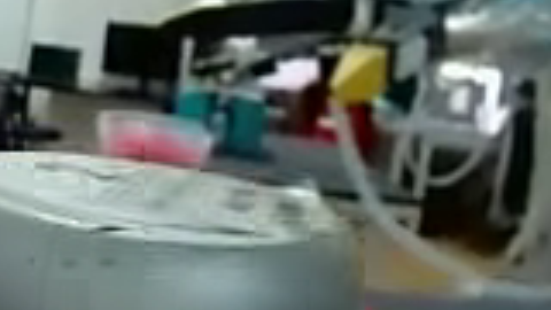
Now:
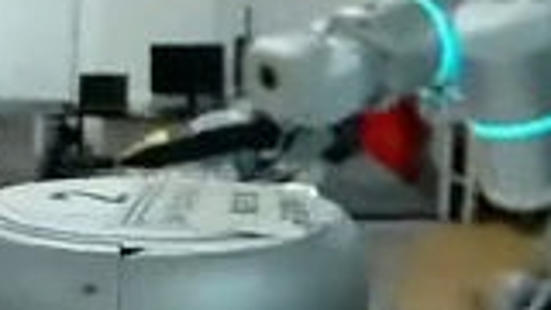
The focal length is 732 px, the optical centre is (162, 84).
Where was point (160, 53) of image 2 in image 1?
[116, 31]
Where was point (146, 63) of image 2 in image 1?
[101, 40]
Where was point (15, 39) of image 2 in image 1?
out of view
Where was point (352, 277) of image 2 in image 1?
on the gripper
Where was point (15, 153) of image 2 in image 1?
out of view
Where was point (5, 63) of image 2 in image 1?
out of view
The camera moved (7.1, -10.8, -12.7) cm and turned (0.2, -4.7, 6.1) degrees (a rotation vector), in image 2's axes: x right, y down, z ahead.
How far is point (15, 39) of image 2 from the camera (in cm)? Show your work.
In image 1: out of view, so can't triangulate
Depth ≈ 491.4 cm
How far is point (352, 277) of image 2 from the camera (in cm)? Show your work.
In image 1: it moves with the camera, so can't triangulate
Depth ≈ 8.0 cm
